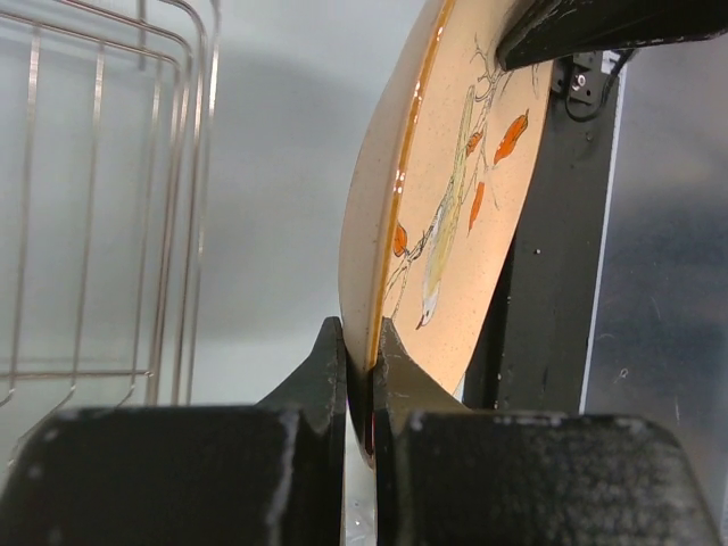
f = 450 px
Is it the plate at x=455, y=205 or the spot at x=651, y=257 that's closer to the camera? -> The plate at x=455, y=205
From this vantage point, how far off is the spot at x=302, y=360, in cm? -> About 34.6 cm
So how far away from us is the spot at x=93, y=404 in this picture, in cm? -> About 28.4 cm
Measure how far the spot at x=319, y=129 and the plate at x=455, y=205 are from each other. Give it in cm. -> About 18.5 cm
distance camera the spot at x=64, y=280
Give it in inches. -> About 10.6 in
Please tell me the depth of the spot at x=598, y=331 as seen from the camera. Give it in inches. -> About 19.4 in
